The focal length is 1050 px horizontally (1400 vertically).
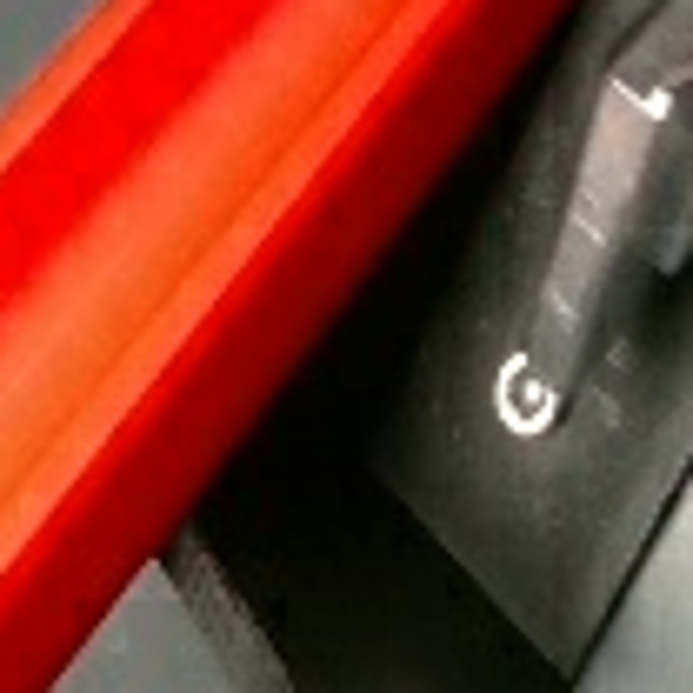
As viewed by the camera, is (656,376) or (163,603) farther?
(163,603)

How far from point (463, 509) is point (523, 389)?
1.9 cm

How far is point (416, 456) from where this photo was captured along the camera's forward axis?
0.172 metres

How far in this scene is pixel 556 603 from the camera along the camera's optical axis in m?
0.162

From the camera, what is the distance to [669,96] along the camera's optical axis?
11.0 cm

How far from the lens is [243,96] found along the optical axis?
0.135 metres

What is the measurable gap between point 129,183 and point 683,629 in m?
0.095

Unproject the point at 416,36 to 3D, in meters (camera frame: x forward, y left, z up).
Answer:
(0.128, -0.008, 0.029)

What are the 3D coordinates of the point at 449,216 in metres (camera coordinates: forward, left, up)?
(0.169, -0.016, 0.016)

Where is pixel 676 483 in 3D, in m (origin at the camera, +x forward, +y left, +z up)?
(0.154, -0.047, -0.015)

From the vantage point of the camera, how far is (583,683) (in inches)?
6.57

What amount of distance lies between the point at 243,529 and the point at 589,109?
2.75 inches

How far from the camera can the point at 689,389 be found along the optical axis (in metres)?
0.152

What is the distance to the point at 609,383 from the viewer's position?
6.21 inches

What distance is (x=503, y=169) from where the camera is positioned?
16.5 cm

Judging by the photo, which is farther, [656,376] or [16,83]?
[16,83]

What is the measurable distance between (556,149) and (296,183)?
55 millimetres

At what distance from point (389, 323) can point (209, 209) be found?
0.173 feet

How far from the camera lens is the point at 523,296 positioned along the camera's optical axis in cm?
16.4

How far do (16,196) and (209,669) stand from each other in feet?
0.322
